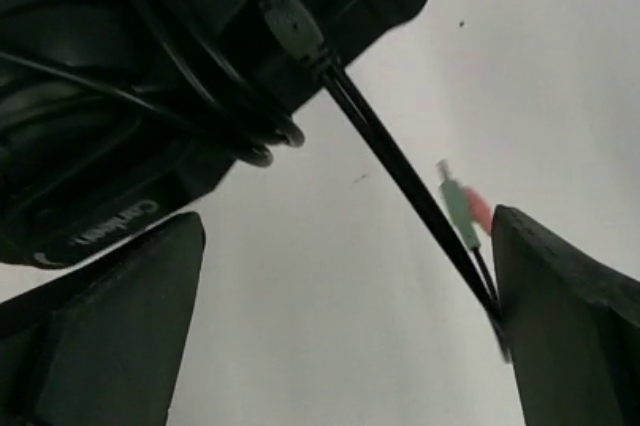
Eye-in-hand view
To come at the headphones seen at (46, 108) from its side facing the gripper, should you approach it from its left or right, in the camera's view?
Right
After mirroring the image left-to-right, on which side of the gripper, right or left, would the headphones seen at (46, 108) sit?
Right
